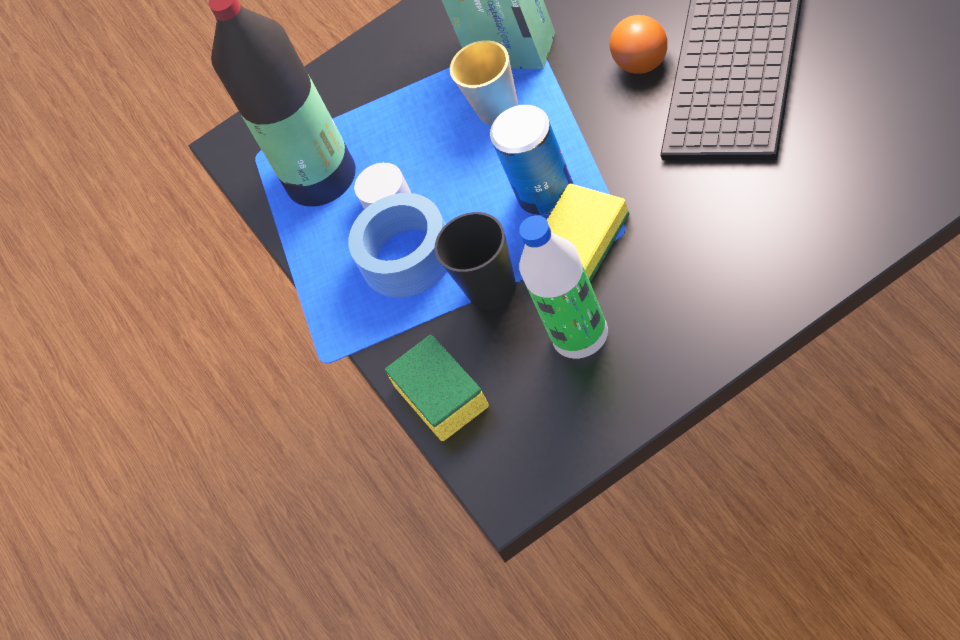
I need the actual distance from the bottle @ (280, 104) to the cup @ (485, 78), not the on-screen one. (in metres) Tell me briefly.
approx 0.27 metres

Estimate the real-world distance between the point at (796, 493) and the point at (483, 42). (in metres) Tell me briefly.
About 0.87 metres apart.

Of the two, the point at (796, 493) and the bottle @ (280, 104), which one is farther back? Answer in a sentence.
The point at (796, 493) lies farther out.

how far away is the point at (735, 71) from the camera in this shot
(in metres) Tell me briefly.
2.25 metres from the camera.

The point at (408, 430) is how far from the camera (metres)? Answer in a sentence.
It's roughly 2.13 metres from the lens.

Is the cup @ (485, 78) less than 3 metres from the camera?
Yes

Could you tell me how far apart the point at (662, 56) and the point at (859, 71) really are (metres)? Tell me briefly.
Looks like 0.22 metres.

